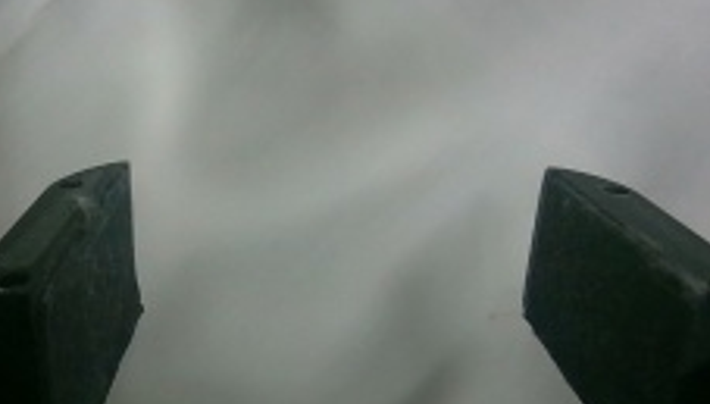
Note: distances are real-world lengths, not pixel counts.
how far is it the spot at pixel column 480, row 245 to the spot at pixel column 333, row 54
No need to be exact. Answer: roughly 7 centimeters
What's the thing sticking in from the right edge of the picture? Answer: It's one of the gripper's fingers.
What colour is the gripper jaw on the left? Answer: It's a very dark grey, close to black.
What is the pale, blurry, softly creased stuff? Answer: It looks like a piece of cloth with soft folds.
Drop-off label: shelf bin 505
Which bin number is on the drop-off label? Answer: The label says bin 505.
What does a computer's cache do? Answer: It keeps recently or often used data close at hand so it can be read faster.
